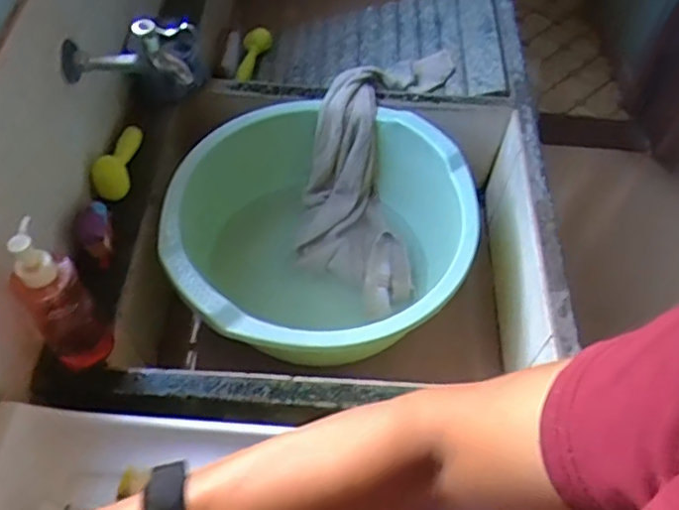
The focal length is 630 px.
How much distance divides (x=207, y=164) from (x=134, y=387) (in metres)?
0.412

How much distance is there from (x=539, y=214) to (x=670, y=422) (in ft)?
2.106

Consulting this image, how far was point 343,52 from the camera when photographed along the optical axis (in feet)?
3.476

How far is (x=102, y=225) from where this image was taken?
2.363 feet

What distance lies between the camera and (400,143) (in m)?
0.887

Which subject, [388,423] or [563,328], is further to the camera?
[563,328]

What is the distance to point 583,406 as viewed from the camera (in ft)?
0.824

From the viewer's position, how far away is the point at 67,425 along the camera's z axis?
582mm

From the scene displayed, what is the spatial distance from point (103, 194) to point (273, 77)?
402 millimetres

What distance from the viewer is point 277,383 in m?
0.673

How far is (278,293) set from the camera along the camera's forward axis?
42.53 inches

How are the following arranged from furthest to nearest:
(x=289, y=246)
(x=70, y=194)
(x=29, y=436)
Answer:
(x=289, y=246), (x=70, y=194), (x=29, y=436)

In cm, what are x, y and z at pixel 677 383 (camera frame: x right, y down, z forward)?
(11.6, 4.4, 21.5)

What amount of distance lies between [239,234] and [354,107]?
30.1cm

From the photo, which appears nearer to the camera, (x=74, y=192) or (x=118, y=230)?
(x=74, y=192)

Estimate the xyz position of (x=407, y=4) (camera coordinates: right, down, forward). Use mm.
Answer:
(113, -415, 1039)

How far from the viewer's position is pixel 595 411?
245 mm

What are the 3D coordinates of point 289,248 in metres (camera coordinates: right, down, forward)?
(-0.083, -0.011, 1.045)

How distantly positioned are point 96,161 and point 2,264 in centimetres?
24.2

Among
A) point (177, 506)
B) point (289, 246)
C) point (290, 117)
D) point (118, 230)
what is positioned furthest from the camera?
point (289, 246)

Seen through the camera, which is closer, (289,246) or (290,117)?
(290,117)

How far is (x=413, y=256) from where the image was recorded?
3.068 feet

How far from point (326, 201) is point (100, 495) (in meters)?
0.547
